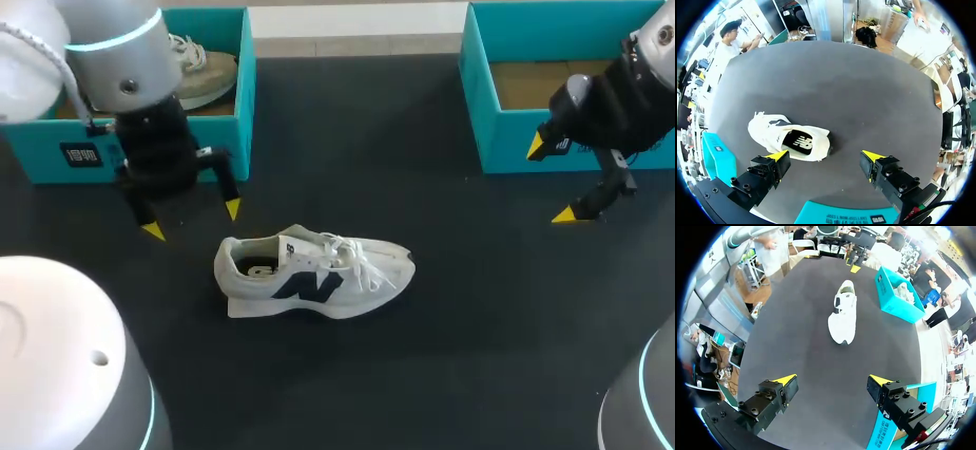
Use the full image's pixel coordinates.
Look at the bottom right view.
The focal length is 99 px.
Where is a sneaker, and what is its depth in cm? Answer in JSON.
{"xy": [844, 312], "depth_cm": 35.8}
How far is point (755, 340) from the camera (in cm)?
34.5
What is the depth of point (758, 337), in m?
0.353
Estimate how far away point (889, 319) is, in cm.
48.9
